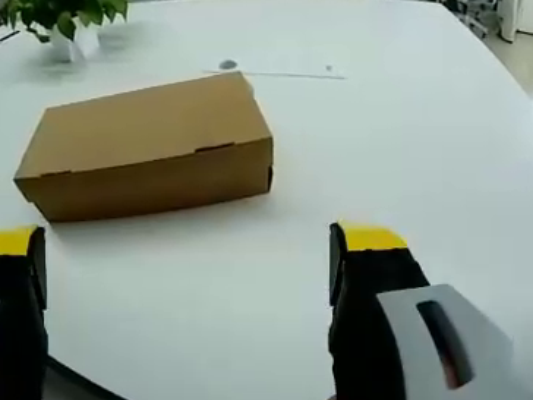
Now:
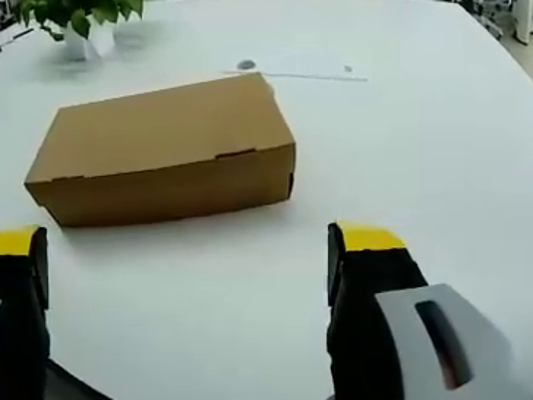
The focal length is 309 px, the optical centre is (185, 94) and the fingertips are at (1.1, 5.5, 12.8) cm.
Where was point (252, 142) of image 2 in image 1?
[231, 137]
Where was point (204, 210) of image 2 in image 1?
[184, 203]
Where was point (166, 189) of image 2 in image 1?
[148, 184]
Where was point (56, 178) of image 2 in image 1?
[44, 173]
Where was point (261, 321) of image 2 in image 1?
[244, 311]
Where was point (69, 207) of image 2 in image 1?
[57, 202]
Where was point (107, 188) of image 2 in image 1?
[93, 183]
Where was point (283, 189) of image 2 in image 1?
[262, 183]
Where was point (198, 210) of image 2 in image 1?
[178, 203]
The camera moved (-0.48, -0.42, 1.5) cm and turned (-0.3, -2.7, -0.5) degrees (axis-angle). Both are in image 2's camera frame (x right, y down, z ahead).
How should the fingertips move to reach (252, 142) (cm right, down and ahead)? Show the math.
Match in image 1: (231, 137)
Lens distortion: small
Corrected for the turn = (231, 137) rotated by (0.3, 2.7, 0.5) degrees = (246, 136)
Shift in x = 246 − 252 = -6 px, too small to triangulate
Depth ≈ 29.6 cm
Right of the camera ≈ 6.6 cm
Down from the camera ≈ 4.7 cm
Offset = (right, down, depth) − fingertips = (6.6, 4.7, 29.6) − (1.1, 5.5, 12.8) = (5.5, -0.8, 16.8) cm
Would the fingertips close on that exact spot? no
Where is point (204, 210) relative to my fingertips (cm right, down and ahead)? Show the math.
Match in image 1: (184, 203)
Lens distortion: small
Corrected for the turn = (184, 203) rotated by (0.3, 2.7, 0.5) degrees = (198, 201)
Shift in y = 201 − 210 = -9 px, too small to triangulate
Depth ≈ 33.2 cm
Right of the camera ≈ 2.1 cm
Down from the camera ≈ 13.1 cm
Offset = (right, down, depth) − fingertips = (2.1, 13.1, 33.2) − (1.1, 5.5, 12.8) = (1.0, 7.6, 20.4) cm
Would the fingertips close on that exact spot? no
